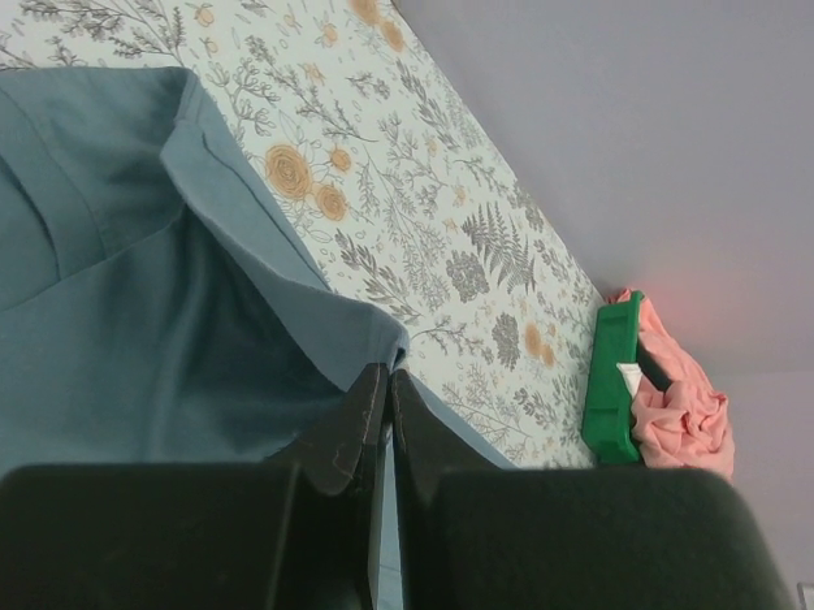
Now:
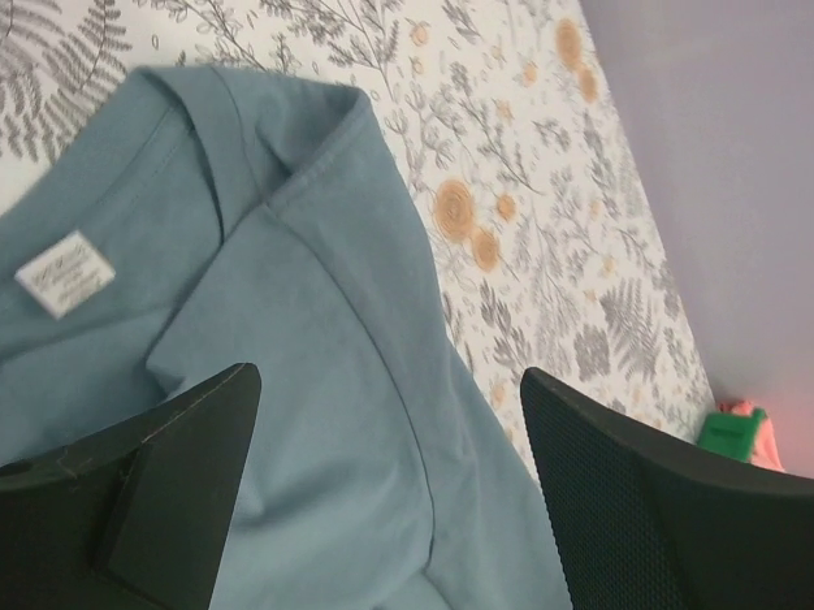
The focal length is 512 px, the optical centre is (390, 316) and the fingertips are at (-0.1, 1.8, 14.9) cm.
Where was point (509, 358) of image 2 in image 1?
[383, 295]
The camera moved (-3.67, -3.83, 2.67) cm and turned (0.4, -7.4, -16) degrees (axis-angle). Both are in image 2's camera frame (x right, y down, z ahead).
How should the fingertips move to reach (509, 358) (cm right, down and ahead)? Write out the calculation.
Match in image 1: (383, 295)
Lens distortion: small
Without the rotation = (383, 295) rotated by (-0.4, 7.4, 16) degrees = (454, 307)
Parallax in x = 454 - 509 = -55 px
Pixels from centre = 454 - 390 = 64 px
Depth = (focal length · move right - pixels from centre · move ahead) / parallax = (512 · (-3.67) - 64 · 2.67) / (-55) = (-1879.04 - 170.88) / (-55) = -2049.92 / (-55) = 37.3 cm
Right of the camera = (x - centre x) · depth / focal length = (509 - 390) · 37.3 / 512 = 8.7 cm
Down from the camera = (y - centre y) · depth / focal length = (358 - 316) · 37.3 / 512 = 3.1 cm
Offset = (right, down, depth) - fingertips = (8.7, 3.1, 37.3) - (-0.1, 1.8, 14.9) = (8.8, 1.3, 22.4) cm
Between the fingers? no
